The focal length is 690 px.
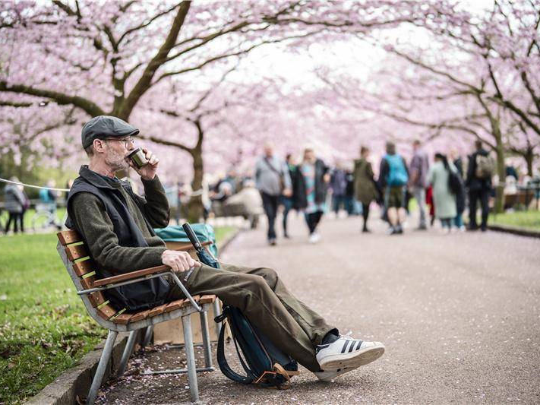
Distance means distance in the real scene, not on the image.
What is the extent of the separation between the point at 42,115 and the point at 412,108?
42.5 ft

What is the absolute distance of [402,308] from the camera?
6990mm

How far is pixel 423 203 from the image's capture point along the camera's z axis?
17.6 metres

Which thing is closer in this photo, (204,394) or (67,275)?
(204,394)

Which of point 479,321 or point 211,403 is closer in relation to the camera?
point 211,403

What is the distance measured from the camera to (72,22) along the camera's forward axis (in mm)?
10496

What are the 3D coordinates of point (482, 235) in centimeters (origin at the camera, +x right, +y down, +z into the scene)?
(470, 72, 1527)

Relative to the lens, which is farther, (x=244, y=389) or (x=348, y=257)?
(x=348, y=257)

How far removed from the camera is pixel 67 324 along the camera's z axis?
6.40 meters

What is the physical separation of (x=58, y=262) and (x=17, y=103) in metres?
2.74

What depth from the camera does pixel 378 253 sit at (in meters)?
12.3

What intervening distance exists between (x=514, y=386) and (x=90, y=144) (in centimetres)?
308

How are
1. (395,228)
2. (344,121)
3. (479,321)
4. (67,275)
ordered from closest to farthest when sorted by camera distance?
(479,321)
(67,275)
(395,228)
(344,121)

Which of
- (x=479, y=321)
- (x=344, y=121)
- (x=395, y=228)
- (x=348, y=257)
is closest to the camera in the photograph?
(x=479, y=321)

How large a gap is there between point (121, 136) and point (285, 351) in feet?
5.81

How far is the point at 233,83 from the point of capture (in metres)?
20.2

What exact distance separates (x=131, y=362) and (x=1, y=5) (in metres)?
6.53

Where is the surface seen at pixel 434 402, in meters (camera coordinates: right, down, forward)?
(0.94, 1.15, 3.98)

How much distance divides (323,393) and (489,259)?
707 centimetres

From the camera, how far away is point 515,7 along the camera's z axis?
11.8 meters

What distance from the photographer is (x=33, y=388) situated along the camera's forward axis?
14.5 ft

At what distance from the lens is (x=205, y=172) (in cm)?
4487

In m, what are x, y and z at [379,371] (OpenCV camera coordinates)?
(0.75, 1.16, 4.75)
